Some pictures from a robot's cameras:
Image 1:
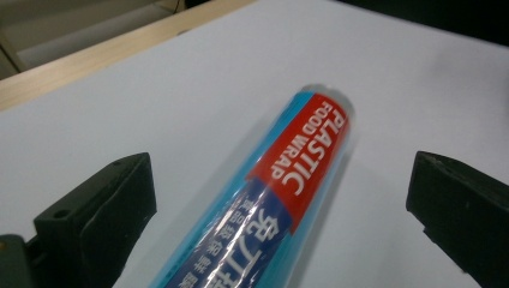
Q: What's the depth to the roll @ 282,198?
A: approx. 0.137m
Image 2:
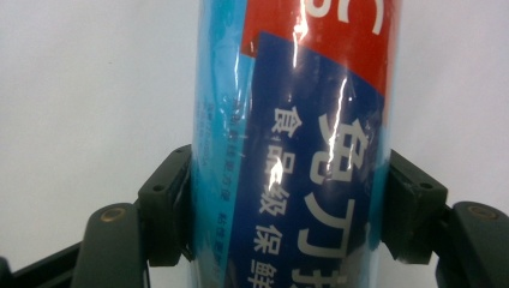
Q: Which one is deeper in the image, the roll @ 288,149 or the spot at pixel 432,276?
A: the spot at pixel 432,276
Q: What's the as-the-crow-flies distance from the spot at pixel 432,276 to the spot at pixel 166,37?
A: approx. 0.171m
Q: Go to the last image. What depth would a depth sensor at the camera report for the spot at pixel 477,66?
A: approx. 0.139m
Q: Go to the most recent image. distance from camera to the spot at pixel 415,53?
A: approx. 0.136m
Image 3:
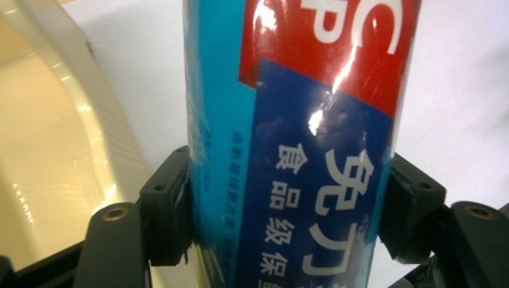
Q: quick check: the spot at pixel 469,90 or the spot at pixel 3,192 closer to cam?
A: the spot at pixel 3,192
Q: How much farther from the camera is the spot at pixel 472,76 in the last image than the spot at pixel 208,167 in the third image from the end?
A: 0.157m
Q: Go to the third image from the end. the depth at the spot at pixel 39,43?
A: approx. 1.256m
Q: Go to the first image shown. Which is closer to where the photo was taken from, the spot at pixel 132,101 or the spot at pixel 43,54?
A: the spot at pixel 132,101
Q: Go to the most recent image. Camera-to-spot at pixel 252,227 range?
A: approx. 0.064m
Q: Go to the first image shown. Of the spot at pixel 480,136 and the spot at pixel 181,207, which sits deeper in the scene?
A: the spot at pixel 480,136
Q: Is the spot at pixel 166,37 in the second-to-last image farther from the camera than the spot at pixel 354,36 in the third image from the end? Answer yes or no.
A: no
